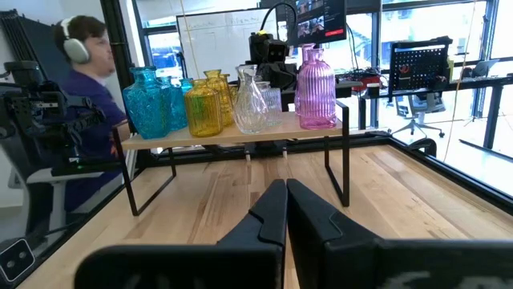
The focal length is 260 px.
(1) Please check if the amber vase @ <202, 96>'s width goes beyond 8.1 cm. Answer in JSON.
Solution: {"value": false}
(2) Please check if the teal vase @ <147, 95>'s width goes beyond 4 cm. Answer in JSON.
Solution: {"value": true}
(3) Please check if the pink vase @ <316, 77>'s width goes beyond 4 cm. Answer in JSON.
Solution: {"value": true}
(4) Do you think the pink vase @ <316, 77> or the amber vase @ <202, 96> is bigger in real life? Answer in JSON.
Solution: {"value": "pink vase"}
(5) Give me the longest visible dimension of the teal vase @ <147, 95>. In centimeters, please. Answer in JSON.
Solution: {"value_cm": 12.7}
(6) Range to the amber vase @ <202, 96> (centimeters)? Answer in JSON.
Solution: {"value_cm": 44.6}
